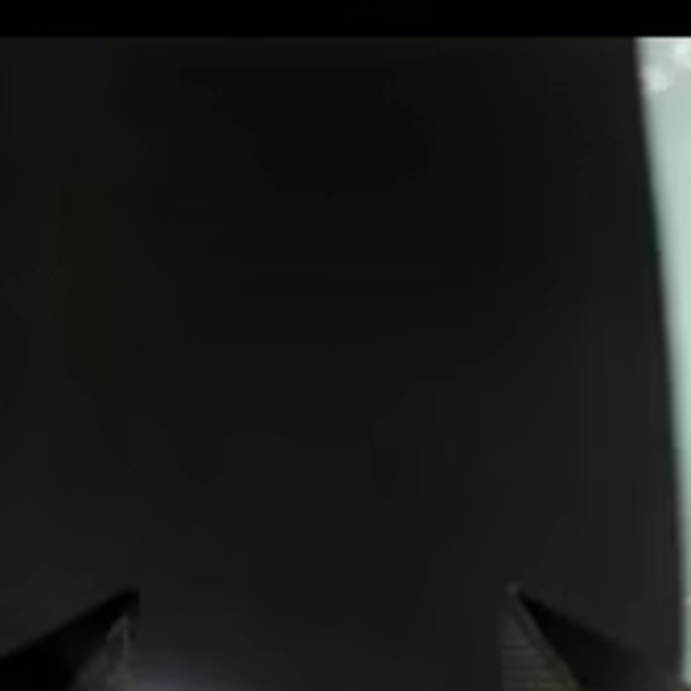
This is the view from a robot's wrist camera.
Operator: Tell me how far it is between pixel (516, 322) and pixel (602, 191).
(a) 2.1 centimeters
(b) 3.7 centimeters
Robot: b
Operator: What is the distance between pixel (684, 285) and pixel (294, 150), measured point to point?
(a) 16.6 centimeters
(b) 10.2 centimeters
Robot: b
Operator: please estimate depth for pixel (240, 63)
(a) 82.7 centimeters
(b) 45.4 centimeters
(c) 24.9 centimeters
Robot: c
